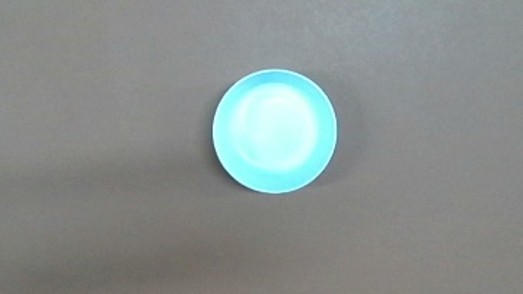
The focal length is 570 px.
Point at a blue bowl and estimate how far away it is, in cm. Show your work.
Location: (276, 118)
Opposite edges: (213, 131), (335, 131)
Size in pixels = 335 - 213 = 122 px
Actual size ≈ 12.2 cm
Depth = focal length · actual size / size in pixels = 570 · 12.2 / 122 = 57.0 cm
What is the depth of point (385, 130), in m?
0.58
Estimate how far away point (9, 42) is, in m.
0.57
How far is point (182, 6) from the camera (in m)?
0.56
